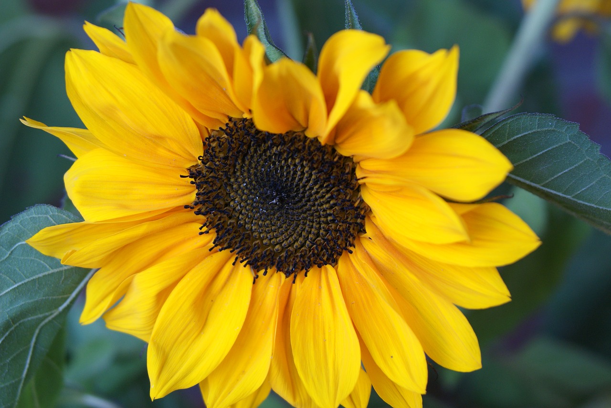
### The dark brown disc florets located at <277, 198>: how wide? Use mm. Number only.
53

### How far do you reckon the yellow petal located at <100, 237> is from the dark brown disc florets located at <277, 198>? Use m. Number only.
0.055

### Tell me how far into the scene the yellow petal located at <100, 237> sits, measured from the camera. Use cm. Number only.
21.4

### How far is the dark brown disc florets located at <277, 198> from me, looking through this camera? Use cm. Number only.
23.5

